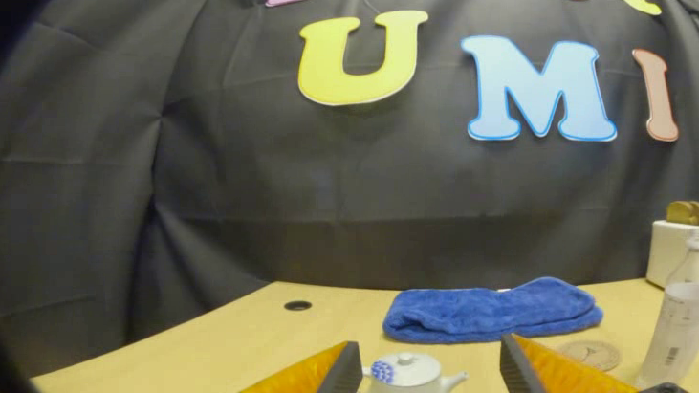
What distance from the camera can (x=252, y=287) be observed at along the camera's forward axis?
2.568 feet

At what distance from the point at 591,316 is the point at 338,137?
2.202 ft

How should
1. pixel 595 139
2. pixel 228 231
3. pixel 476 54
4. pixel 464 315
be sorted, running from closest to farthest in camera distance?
1. pixel 464 315
2. pixel 595 139
3. pixel 476 54
4. pixel 228 231

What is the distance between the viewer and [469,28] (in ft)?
2.137

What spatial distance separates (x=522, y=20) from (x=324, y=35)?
551 millimetres

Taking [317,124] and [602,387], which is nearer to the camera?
[602,387]

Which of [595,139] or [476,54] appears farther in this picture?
[476,54]

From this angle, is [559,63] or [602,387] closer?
[602,387]

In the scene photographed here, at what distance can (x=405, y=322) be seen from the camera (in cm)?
43.6

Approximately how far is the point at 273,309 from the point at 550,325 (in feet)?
1.705

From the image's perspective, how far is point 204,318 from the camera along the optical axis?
50.2cm

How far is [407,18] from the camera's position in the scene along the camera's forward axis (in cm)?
69.7

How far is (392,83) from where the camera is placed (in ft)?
2.252

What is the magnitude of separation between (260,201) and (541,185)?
679mm

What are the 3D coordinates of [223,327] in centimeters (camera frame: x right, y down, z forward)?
(-24.2, 25.5, 47.3)

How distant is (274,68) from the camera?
76.7 centimetres

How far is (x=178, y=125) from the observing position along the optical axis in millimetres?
823

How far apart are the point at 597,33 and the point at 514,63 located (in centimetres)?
33.5

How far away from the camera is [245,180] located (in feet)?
2.508

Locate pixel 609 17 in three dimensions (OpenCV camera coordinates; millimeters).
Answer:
(738, -669, 524)

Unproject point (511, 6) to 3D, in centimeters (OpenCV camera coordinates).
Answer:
(40.9, -63.5, 62.2)

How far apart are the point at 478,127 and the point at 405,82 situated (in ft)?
0.699

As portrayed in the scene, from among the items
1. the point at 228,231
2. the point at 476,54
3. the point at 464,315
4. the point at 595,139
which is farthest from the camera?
the point at 228,231
